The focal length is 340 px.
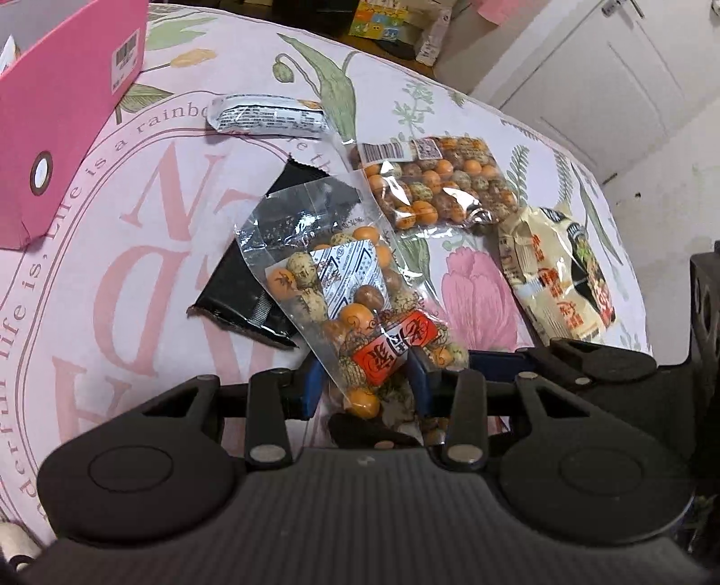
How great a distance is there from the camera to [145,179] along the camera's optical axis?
178 millimetres

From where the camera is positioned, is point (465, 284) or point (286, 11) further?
point (286, 11)

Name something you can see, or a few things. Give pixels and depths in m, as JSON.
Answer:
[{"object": "flowered cloth", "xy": [112, 252], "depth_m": 0.152}]

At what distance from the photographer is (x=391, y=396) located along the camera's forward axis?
15.5cm

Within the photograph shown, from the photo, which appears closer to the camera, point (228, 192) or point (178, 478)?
point (178, 478)

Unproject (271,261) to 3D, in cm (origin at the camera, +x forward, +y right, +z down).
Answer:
(16.4, -4.6, -0.8)

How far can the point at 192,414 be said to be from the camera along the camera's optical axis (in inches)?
2.70

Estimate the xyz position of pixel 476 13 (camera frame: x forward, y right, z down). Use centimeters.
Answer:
(108.5, 50.2, -118.1)

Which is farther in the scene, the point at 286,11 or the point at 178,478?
the point at 286,11

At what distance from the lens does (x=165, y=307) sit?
0.155 meters

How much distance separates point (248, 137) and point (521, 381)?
0.234 m

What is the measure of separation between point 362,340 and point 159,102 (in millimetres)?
243

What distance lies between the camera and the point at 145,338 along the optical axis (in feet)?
0.470

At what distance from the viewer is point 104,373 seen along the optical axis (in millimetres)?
126

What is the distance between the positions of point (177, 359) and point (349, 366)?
0.087m

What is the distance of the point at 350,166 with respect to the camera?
25.3 cm

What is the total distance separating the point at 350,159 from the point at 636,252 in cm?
170.2

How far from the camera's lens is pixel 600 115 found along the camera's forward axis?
1.074 metres
